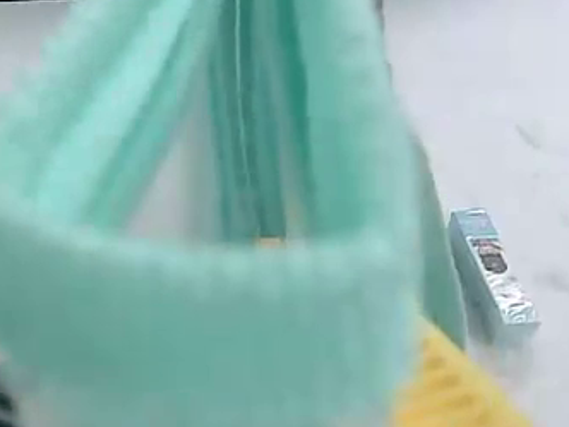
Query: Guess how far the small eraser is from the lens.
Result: 0.303m
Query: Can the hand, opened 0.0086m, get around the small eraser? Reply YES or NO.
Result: NO
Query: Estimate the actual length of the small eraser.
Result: 0.059m
